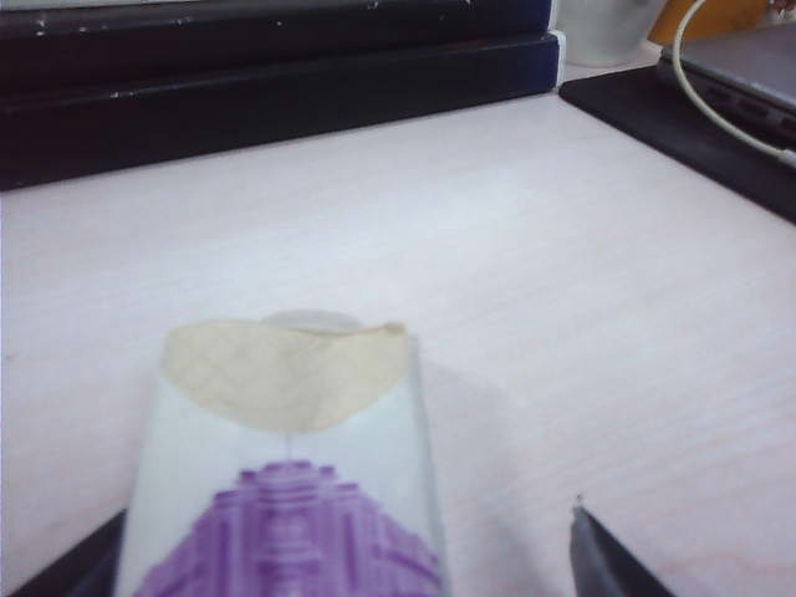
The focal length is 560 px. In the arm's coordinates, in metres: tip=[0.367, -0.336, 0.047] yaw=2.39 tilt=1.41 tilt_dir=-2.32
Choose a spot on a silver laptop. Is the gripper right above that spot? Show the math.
Silver laptop: at (741, 71)
Where the gripper would land: (355, 581)
Offset right in the picture: about 0.166 m
Offset up in the picture: about 0.234 m
Picture right, in the arm's axes = (cos(yaw), sin(yaw)) = (cos(2.39), sin(2.39)) = (-0.731, 0.683)
Picture up, in the arm's axes = (-sin(yaw), cos(yaw)) = (-0.683, -0.731)
Move = offset right * picture right + offset up * picture up = 0.166 * (-0.731, 0.683) + 0.234 * (-0.683, -0.731) = (-0.281, -0.058) m
Target = tip + move = (0.367, -0.336) + (-0.281, -0.058) = (0.086, -0.394) m
Length of the move = sqrt((-0.281)^2 + (-0.058)^2) = 0.287 m
Lined up (within 0.02 m)? 0.287 >= 0.02, so no
